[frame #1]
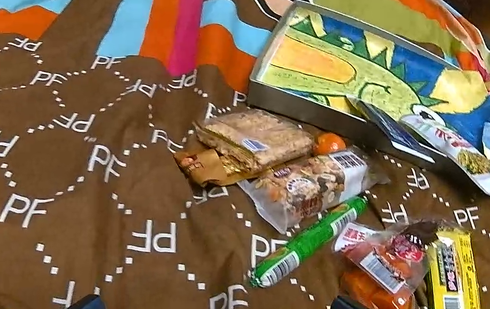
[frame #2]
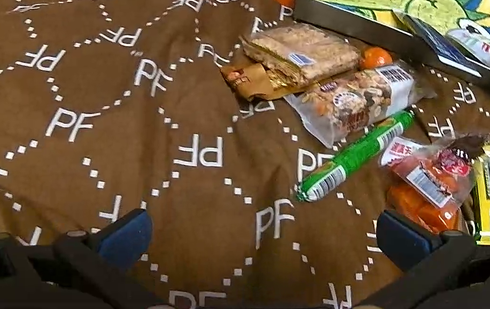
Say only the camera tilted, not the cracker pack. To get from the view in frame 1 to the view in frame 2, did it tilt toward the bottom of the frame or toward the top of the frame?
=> Toward the bottom of the frame.
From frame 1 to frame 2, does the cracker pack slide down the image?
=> No.
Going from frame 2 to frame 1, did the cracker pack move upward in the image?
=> No.
